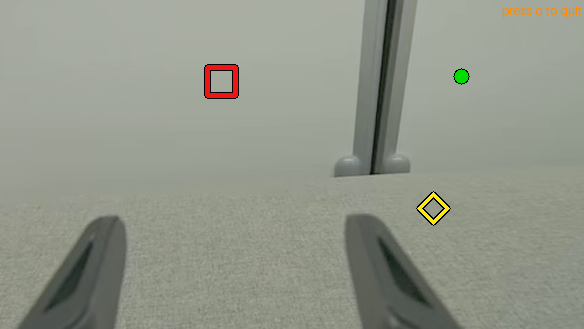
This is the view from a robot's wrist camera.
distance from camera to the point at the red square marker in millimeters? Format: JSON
{"value_mm": 763}
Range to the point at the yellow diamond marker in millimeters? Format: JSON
{"value_mm": 432}
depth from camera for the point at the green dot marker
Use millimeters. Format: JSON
{"value_mm": 805}
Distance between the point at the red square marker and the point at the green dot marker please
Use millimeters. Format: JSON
{"value_mm": 338}
